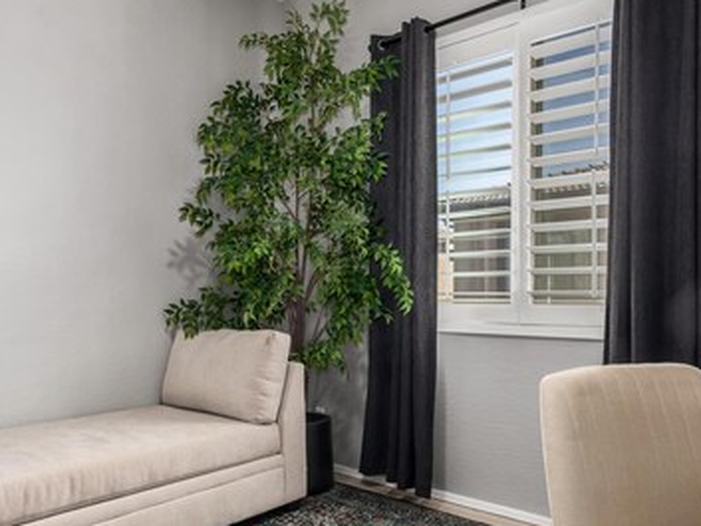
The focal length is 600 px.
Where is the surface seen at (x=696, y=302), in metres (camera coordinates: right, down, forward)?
(1.23, 0.15, 2.20)

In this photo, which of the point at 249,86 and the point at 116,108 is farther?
the point at 249,86

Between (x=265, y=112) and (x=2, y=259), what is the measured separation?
1598 mm

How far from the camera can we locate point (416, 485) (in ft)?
9.58

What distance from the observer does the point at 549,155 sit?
274 cm

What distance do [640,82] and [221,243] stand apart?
1.93 meters

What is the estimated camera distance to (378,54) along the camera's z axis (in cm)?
325

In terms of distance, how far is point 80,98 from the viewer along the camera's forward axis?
2874mm

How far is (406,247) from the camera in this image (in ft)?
9.98

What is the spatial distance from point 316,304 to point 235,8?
1.86m

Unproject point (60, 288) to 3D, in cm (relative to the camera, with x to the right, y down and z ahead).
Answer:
(-136, 12, 275)

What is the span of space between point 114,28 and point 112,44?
8 centimetres

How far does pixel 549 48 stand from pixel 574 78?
191 millimetres

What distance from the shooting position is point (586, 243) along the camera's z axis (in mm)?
2616

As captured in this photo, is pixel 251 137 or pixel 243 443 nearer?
pixel 243 443

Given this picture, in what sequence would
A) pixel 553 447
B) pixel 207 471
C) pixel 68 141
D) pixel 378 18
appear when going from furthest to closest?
pixel 378 18 > pixel 68 141 > pixel 207 471 > pixel 553 447

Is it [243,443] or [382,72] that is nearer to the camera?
[243,443]

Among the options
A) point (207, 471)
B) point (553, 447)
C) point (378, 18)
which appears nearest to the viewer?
point (553, 447)

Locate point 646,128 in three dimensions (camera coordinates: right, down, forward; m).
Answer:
(1.11, -0.50, 2.33)

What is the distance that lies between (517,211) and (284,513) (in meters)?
1.78

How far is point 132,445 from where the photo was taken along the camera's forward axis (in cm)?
218

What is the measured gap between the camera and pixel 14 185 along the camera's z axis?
103 inches

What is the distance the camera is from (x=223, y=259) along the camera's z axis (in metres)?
2.94
